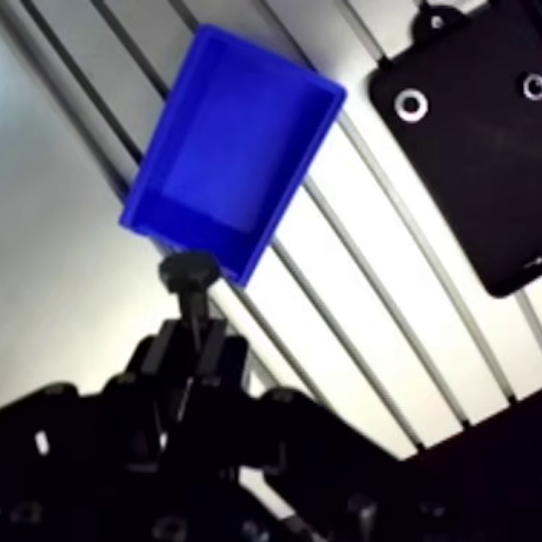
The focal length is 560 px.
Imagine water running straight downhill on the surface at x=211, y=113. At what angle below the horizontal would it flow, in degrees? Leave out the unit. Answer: 3
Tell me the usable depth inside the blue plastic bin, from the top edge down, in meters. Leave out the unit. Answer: 0.068
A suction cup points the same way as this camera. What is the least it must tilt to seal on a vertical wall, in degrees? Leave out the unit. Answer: 68
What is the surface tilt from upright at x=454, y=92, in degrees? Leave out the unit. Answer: 88
